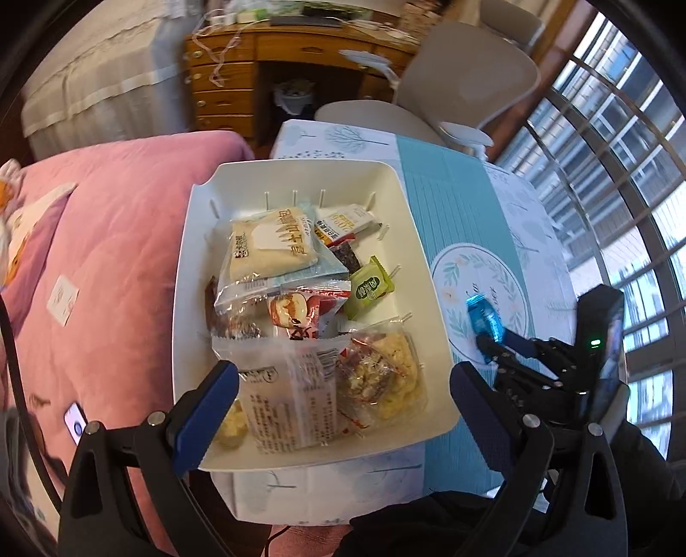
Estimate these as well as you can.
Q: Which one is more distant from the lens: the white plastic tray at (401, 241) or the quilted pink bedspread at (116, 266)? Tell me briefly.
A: The quilted pink bedspread sits farther back.
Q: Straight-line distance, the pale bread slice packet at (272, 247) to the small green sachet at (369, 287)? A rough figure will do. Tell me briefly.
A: About 0.12 m.
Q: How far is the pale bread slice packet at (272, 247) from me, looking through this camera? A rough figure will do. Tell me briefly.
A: Around 0.27 m.
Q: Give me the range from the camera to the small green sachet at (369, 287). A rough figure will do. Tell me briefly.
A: 0.31 m, roughly.
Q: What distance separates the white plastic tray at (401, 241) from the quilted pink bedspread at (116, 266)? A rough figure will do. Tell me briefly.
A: My estimate is 0.54 m.
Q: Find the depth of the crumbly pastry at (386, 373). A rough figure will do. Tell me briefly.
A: Looks like 0.22 m.
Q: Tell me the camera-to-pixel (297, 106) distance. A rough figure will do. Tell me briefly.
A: Looks like 1.24 m.
